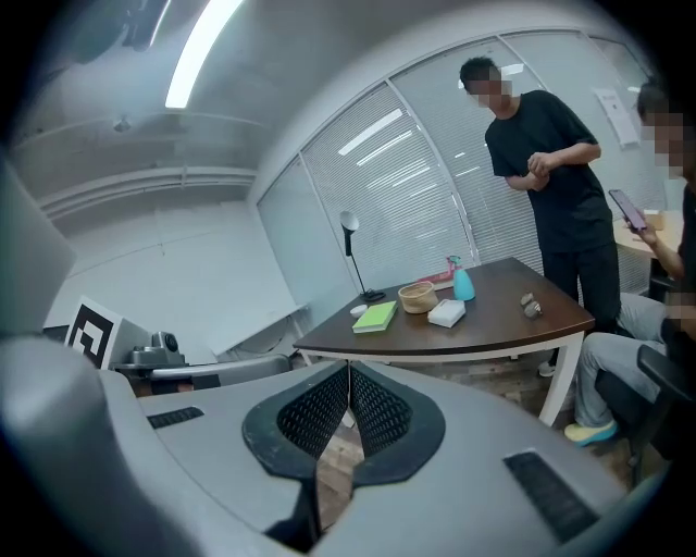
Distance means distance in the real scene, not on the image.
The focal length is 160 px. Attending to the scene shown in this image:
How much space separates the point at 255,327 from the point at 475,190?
2449 mm

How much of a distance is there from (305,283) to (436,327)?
1773 mm

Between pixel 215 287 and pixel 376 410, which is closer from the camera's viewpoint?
pixel 376 410

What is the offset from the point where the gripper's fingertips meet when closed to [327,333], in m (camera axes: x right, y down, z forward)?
(-0.106, 0.241, 0.748)

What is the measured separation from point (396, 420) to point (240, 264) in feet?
7.753

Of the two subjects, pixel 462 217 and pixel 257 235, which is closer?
pixel 462 217

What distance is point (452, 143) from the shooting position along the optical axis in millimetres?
821

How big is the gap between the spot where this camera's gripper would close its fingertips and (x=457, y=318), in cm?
52.4

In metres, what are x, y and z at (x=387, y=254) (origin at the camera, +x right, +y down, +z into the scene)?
(0.325, -0.208, 1.346)

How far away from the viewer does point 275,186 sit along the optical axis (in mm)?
1852

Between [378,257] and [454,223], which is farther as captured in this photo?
[378,257]

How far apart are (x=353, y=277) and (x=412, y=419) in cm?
156.4

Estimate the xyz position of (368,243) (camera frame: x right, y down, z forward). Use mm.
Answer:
(168, -314, 1415)

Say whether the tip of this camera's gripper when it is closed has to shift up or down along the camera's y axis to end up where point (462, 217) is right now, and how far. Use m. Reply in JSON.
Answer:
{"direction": "up", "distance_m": 0.476}

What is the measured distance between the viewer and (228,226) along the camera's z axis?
1915 mm

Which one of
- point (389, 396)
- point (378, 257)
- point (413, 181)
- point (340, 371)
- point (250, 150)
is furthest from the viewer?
point (250, 150)

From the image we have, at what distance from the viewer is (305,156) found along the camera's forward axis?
1.482 m

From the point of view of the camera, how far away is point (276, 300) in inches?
83.99

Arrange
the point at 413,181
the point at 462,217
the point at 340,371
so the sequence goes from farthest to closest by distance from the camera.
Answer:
the point at 413,181 → the point at 462,217 → the point at 340,371

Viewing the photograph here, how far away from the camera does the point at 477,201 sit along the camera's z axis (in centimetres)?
87.1

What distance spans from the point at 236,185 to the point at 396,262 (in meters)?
2.659

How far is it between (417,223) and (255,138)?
2438 millimetres

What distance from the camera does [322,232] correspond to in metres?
1.661

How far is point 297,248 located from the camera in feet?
6.385

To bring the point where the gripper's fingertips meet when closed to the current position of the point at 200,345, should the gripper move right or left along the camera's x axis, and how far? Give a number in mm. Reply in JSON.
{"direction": "left", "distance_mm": 1612}

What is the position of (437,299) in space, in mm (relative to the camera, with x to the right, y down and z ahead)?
(417, 98, 715)

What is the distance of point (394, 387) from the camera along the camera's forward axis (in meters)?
0.075
